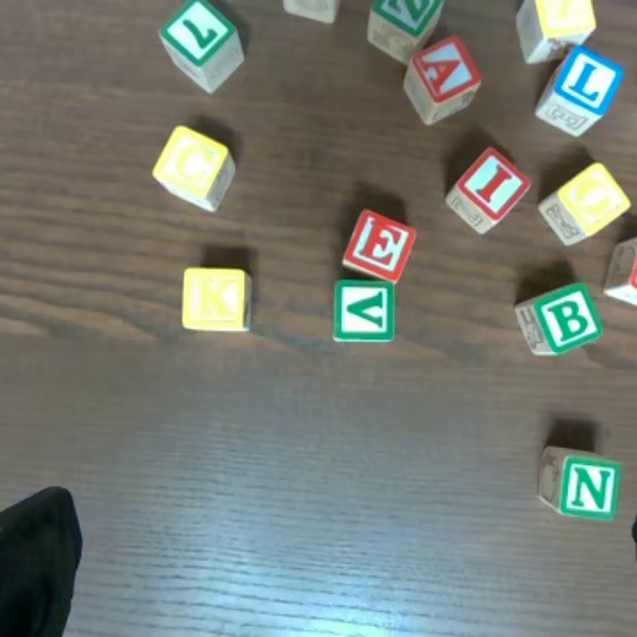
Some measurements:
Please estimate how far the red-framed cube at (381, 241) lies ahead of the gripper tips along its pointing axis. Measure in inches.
About 8.3 inches.
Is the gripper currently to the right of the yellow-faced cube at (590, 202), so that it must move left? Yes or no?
no
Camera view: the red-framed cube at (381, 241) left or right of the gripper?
My answer: right.
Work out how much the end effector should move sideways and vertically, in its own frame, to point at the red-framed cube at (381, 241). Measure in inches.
Shift 0.6 inches to the right and 0.9 inches down.
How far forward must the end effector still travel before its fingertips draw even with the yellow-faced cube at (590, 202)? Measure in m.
0.226 meters from the fingertips.
